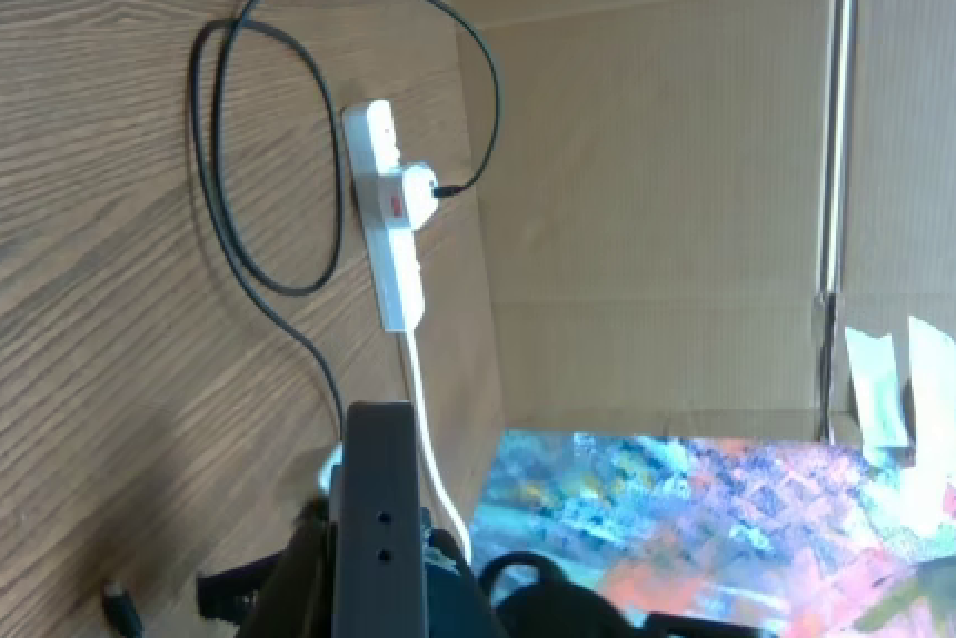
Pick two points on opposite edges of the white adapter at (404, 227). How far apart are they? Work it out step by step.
Actual span ≈ 20.0 cm
Edges: (379, 100), (422, 313)
Span in pixels = √((422 - 379)² + (313 - 100)²) = 217 px
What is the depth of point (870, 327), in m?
0.894
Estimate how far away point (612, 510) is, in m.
1.124
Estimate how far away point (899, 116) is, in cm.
80.3
